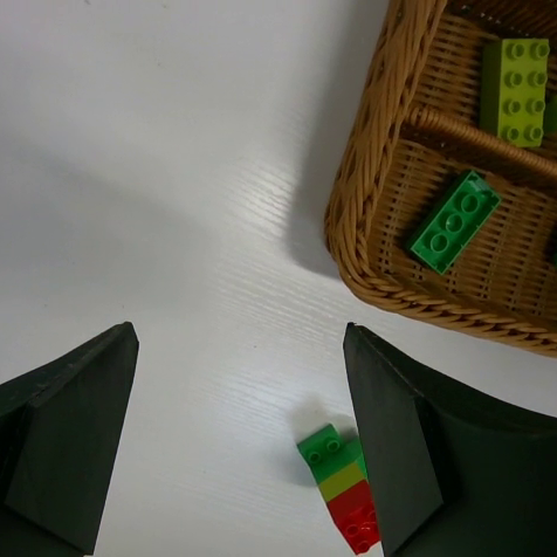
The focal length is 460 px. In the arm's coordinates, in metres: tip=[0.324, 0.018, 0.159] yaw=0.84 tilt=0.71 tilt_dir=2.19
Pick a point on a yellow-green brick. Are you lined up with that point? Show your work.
Yellow-green brick: at (514, 89)
Going straight down, the gripper lands at: (203, 262)
Error right in the picture ≈ 0.189 m
Error up in the picture ≈ 0.107 m
Picture right, in the arm's axes = (cos(yaw), sin(yaw)) = (cos(0.84), sin(0.84)) = (0.667, 0.745)
Picture up, in the arm's axes = (-sin(yaw), cos(yaw)) = (-0.745, 0.667)
Move = error right * picture right + error up * picture up = 0.189 * (0.667, 0.745) + 0.107 * (-0.745, 0.667) = (0.046, 0.212) m
Goal = tip + move = (0.324, 0.018) + (0.046, 0.212) = (0.370, 0.230) m
Length of the move = sqrt(0.046^2 + 0.212^2) = 0.217 m
Lined up (within 0.02 m)? 0.217 >= 0.02, so no
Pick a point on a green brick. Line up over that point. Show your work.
Green brick: at (453, 221)
Going straight down, the gripper lands at: (203, 262)
Error right in the picture ≈ 0.164 m
Error up in the picture ≈ 0.025 m
Picture right, in the arm's axes = (cos(yaw), sin(yaw)) = (cos(0.84), sin(0.84)) = (0.667, 0.745)
Picture up, in the arm's axes = (-sin(yaw), cos(yaw)) = (-0.745, 0.667)
Move = error right * picture right + error up * picture up = 0.164 * (0.667, 0.745) + 0.025 * (-0.745, 0.667) = (0.091, 0.139) m
Goal = tip + move = (0.324, 0.018) + (0.091, 0.139) = (0.415, 0.157) m
Length of the move = sqrt(0.091^2 + 0.139^2) = 0.166 m
Lined up to begin with (within 0.02 m)? 0.166 >= 0.02, so no
